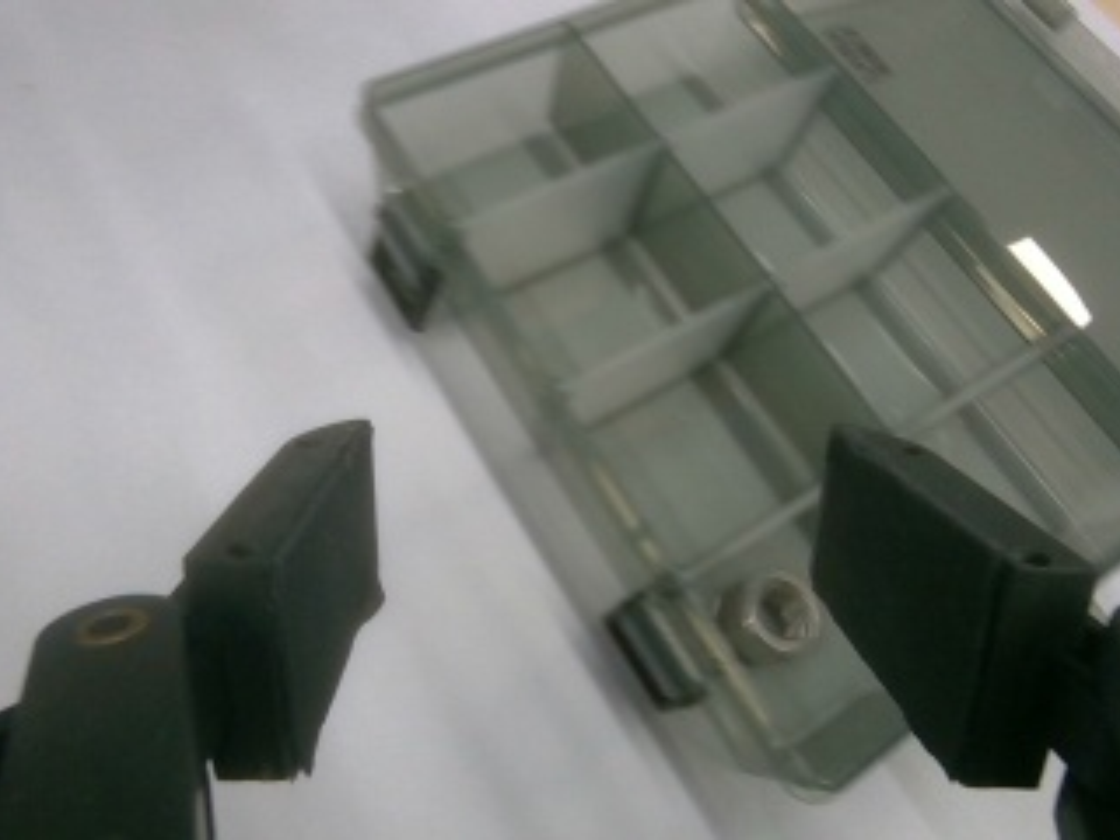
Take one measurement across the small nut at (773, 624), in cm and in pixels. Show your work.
Actual span ~ 1.9 cm
Edge pixels: (756, 578), (785, 656)
Span in the image = sqrt((785 - 756)**2 + (656 - 578)**2) = 83 px
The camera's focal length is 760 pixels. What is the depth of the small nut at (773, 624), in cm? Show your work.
Depth = focal length * actual span / span in the image = 760 * 1.9 / 83 = 17.4 cm
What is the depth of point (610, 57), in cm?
22.9
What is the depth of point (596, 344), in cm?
22.1
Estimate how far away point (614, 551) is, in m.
0.178
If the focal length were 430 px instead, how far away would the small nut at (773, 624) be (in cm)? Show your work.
Depth = focal length * actual span / span in the image = 430 * 1.9 / 83 = 9.8 cm
